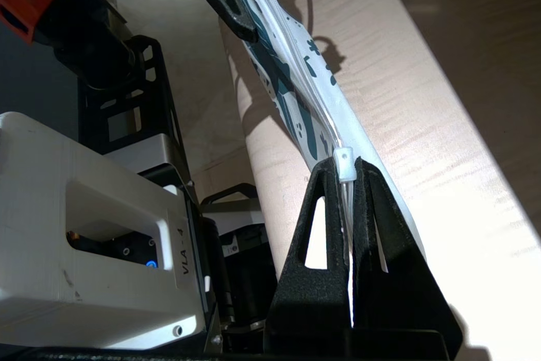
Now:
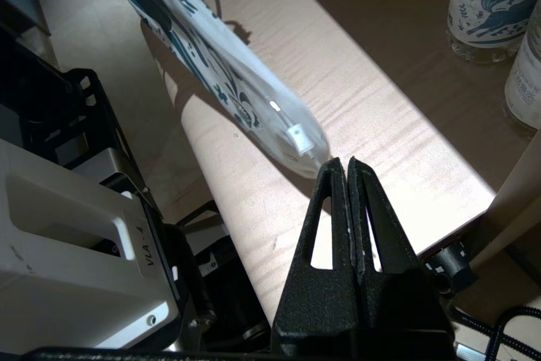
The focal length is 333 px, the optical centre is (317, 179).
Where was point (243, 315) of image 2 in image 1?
[254, 306]
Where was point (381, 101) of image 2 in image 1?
[479, 185]
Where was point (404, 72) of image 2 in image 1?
[513, 156]
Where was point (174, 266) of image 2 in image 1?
[207, 275]
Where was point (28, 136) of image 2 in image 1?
[84, 99]
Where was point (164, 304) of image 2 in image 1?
[192, 317]
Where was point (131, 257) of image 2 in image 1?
[169, 265]
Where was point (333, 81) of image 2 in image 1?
[427, 144]
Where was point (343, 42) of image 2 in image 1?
[446, 98]
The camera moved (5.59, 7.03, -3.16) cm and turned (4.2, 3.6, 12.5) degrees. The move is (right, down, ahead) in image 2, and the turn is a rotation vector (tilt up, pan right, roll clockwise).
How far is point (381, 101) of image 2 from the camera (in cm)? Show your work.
In image 1: (479, 185)
Lens distortion: small
With the camera's turn undone = (479, 185) rotated by (-4.2, -3.6, -12.5) degrees = (454, 177)
Shift in y = 177 - 101 = 76 px
Pixels from centre = 177 - 179 = -2 px
Depth = (focal length × move down - pixels from centre × move ahead) / shift = (333 × 7.03 - (-2) × (-3.16)) / 76 = (2340.99 - 6.32) / 76 = 2334.67 / 76 = 30.7 cm
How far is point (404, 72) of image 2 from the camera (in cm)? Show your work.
In image 1: (513, 156)
Lens distortion: small
With the camera's turn undone = (513, 156) rotated by (-4.2, -3.6, -12.5) degrees = (478, 143)
Shift in x = 478 - 404 = 74 px
Pixels from centre = 478 - 317 = 161 px
Depth = (focal length × move right - pixels from centre × move ahead) / shift = (333 × 5.59 - 161 × (-3.16)) / 74 = (1861.47 - (-508.76)) / 74 = 2370.23 / 74 = 32.0 cm
